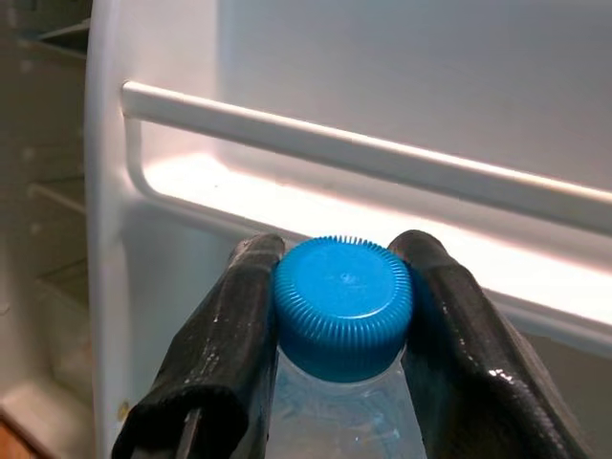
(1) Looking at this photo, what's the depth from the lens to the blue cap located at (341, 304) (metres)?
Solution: Estimated at 0.072 m.
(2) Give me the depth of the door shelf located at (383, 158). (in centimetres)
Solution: 15.2 cm from the camera.
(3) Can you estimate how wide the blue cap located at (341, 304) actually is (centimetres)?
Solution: Somewhere near 2.6 cm.
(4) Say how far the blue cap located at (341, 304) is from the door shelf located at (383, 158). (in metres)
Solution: About 0.093 m.
